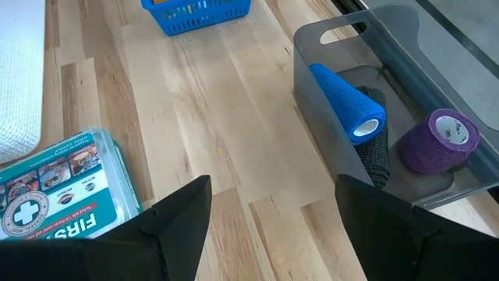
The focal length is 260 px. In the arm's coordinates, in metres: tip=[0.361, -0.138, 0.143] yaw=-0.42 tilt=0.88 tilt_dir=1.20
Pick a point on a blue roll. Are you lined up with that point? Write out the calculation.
Blue roll: pixel (346, 101)
Going straight down, the gripper lands at: (275, 241)
Offset right in the picture ~ 0.066 m
Offset up in the picture ~ 0.105 m
Picture right, in the arm's axes = (cos(yaw), sin(yaw)) = (cos(-0.42), sin(-0.42)) = (0.913, -0.408)
Picture up, in the arm's axes = (-sin(yaw), cos(yaw)) = (0.408, 0.913)
Move = offset right * picture right + offset up * picture up = 0.066 * (0.913, -0.408) + 0.105 * (0.408, 0.913) = (0.103, 0.069) m
New position = tip + move = (0.361, -0.138) + (0.103, 0.069) = (0.464, -0.069) m
Distance to move = sqrt(0.103**2 + 0.069**2) = 0.124 m
Lined up (within 0.02 m)? 0.124 >= 0.02, so no
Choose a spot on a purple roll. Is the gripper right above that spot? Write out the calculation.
Purple roll: pixel (439, 140)
Going straight down, the gripper lands at: (275, 241)
Offset right in the picture ~ 0.146 m
Offset up in the picture ~ 0.074 m
Picture right, in the arm's axes = (cos(yaw), sin(yaw)) = (cos(-0.42), sin(-0.42)) = (0.913, -0.408)
Picture up, in the arm's axes = (-sin(yaw), cos(yaw)) = (0.408, 0.913)
Move = offset right * picture right + offset up * picture up = 0.146 * (0.913, -0.408) + 0.074 * (0.408, 0.913) = (0.163, 0.008) m
New position = tip + move = (0.361, -0.138) + (0.163, 0.008) = (0.524, -0.130) m
Distance to move = sqrt(0.163**2 + 0.008**2) = 0.163 m
Lined up (within 0.02 m)? 0.163 >= 0.02, so no
